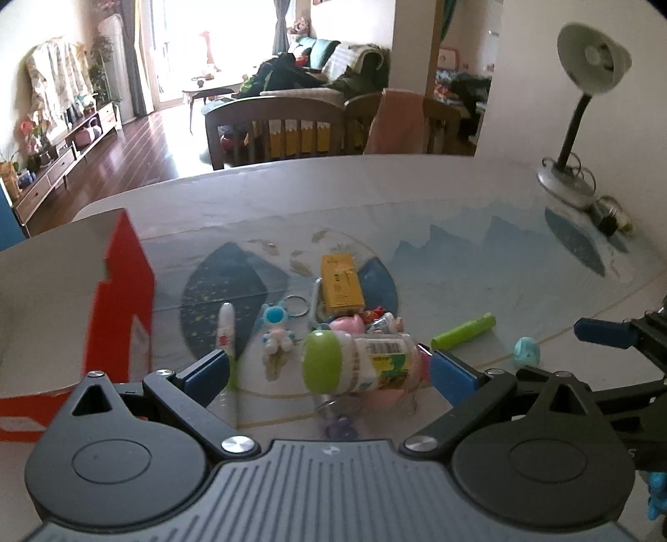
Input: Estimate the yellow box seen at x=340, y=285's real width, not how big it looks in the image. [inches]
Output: 1.4 inches
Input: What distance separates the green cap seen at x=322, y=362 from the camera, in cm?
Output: 20.1 centimetres
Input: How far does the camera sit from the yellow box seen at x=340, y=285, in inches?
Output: 11.5 inches
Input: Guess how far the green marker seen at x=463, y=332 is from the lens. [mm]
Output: 300 millimetres
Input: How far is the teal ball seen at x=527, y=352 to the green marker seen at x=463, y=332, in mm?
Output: 76 millimetres
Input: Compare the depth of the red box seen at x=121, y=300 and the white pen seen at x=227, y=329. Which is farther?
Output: the white pen
